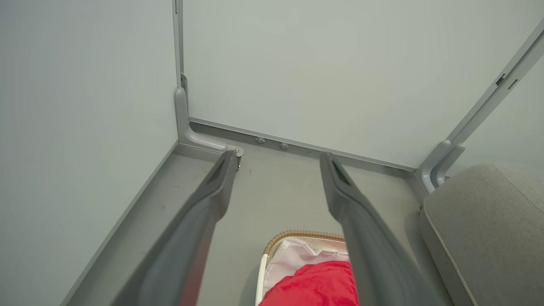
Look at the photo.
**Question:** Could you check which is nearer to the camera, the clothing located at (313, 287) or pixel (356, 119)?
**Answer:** The clothing located at (313, 287)

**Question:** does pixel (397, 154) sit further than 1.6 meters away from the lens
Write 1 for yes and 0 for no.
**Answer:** 0

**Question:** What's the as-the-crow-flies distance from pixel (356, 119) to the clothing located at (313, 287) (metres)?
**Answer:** Approximately 0.54 meters

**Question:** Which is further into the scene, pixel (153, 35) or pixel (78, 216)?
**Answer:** Pixel (153, 35)

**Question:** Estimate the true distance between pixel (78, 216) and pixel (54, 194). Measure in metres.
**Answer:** Approximately 0.07 meters

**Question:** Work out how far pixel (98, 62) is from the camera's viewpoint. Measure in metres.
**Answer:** Approximately 0.28 meters

